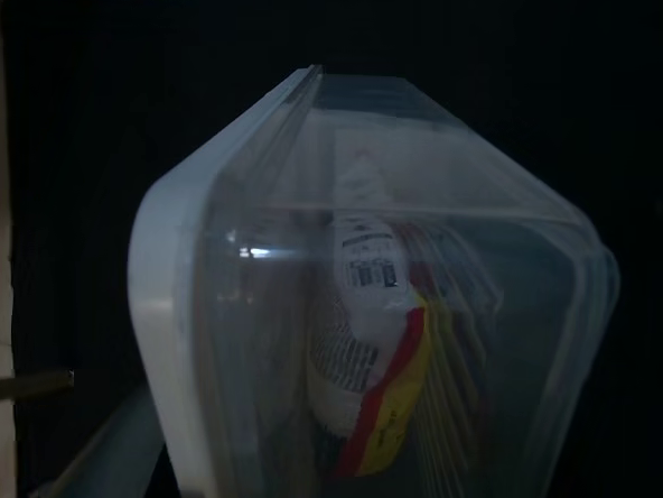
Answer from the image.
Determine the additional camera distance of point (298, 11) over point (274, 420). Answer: 46.4 centimetres.
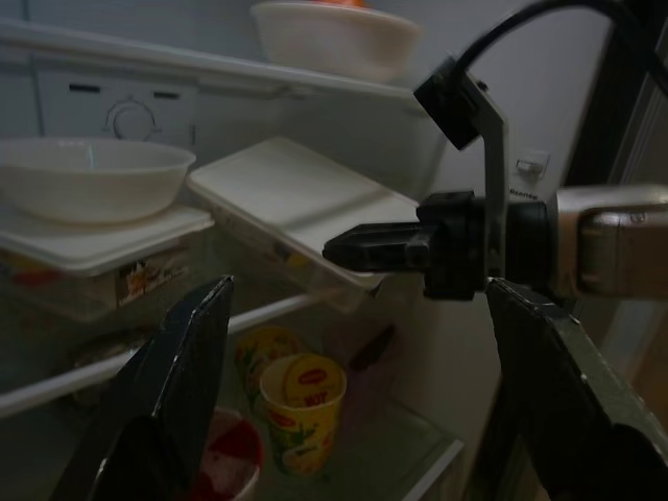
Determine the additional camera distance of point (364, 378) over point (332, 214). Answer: 12.1 centimetres.
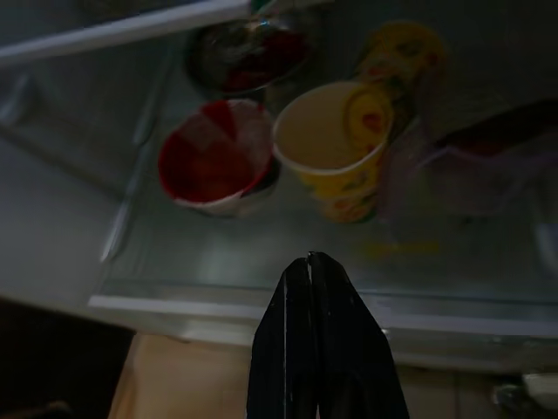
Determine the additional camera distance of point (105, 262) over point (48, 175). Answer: 5.9 centimetres.
